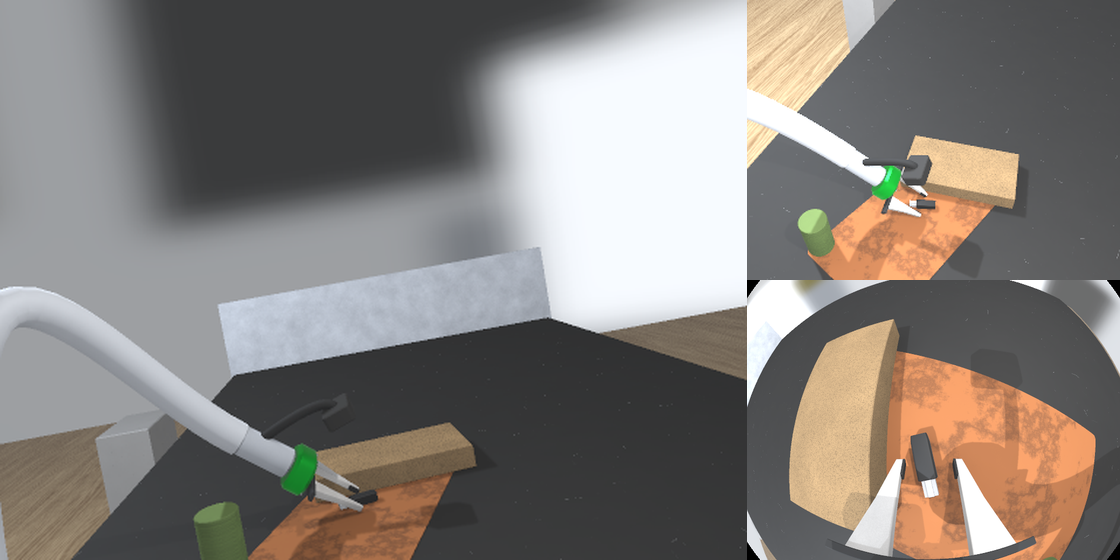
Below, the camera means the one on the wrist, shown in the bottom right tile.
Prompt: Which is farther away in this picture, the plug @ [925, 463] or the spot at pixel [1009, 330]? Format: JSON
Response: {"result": "spot at pixel [1009, 330]"}

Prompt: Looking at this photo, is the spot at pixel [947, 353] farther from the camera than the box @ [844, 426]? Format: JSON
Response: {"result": true}

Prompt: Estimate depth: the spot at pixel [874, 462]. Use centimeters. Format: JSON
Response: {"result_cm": 10.0}

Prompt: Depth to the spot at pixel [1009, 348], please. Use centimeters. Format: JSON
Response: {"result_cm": 16.3}

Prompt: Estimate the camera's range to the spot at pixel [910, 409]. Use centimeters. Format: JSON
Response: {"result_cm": 14.2}

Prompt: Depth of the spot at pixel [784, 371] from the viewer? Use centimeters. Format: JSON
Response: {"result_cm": 24.0}

